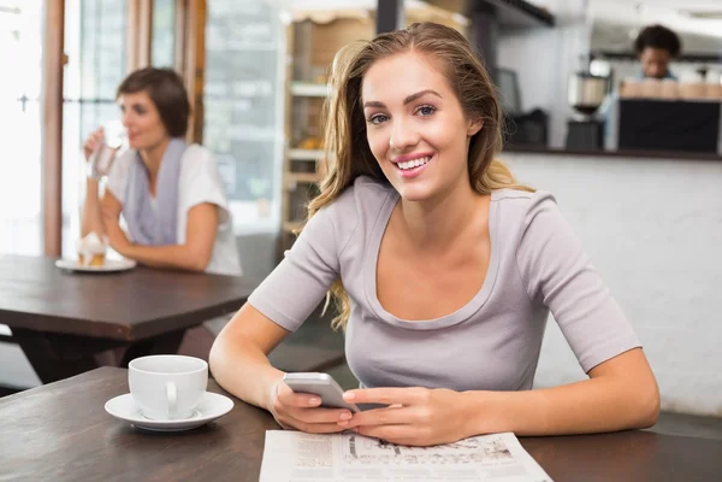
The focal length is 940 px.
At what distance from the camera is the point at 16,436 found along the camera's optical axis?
1175 mm

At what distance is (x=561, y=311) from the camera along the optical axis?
1529 millimetres

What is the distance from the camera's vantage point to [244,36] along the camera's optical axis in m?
6.47

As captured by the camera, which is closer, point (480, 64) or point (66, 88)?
point (480, 64)

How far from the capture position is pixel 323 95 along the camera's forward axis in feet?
22.3

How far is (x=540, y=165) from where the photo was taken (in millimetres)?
4277

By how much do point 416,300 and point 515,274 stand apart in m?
0.18

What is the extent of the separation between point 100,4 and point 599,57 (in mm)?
5015

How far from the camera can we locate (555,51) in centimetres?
836

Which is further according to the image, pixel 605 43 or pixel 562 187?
pixel 605 43

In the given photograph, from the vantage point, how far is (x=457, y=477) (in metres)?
1.10

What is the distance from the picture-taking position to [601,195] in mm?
4199

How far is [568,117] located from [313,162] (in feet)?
8.81

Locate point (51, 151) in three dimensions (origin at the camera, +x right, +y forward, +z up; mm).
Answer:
(-1477, 4469, 427)

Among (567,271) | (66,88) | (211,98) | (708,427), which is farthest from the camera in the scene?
(211,98)

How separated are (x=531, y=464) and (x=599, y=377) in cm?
32

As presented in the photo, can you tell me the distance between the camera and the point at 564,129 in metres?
8.34

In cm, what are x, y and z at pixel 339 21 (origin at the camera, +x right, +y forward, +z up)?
(-16, 692, 162)

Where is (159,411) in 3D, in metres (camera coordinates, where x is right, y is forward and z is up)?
(-0.27, 1.23, -0.22)

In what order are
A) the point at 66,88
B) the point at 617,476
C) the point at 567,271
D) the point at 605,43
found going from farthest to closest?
the point at 605,43 > the point at 66,88 > the point at 567,271 > the point at 617,476

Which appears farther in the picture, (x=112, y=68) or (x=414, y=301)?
(x=112, y=68)

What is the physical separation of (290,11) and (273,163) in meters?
1.11

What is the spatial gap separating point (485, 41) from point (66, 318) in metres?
6.08
